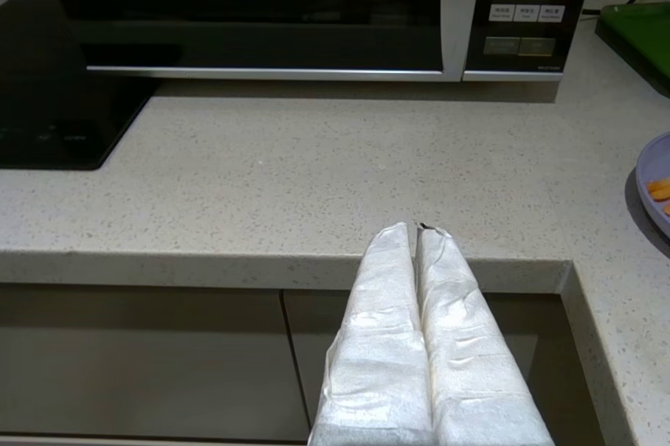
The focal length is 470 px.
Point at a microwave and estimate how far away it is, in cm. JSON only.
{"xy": [211, 39], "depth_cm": 45.0}
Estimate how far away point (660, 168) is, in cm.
38.6
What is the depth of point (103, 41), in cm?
45.5
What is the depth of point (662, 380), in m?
0.27
